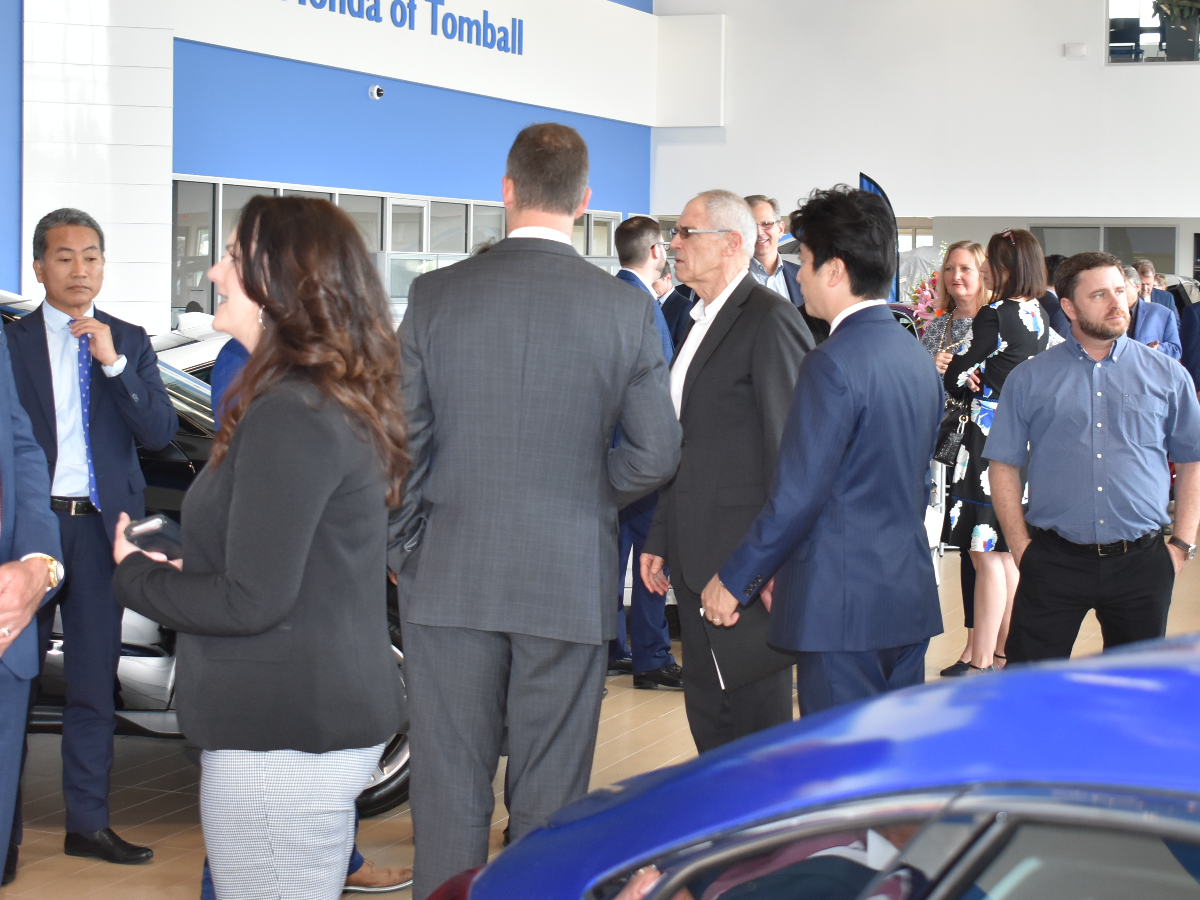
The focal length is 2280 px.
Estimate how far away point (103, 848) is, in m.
6.150
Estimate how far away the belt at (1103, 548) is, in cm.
580.0
